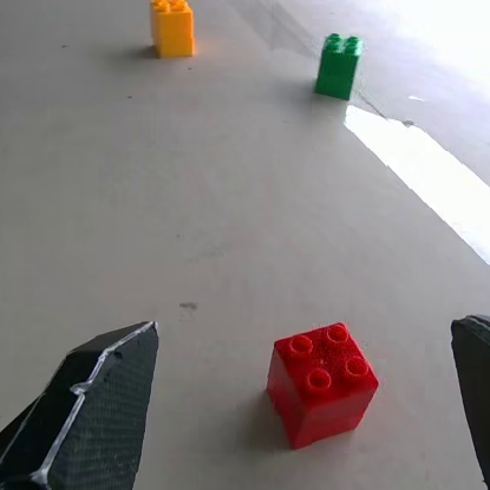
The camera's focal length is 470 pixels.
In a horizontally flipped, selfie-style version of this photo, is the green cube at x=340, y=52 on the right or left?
left
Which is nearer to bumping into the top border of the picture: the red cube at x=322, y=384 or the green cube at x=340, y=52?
the green cube
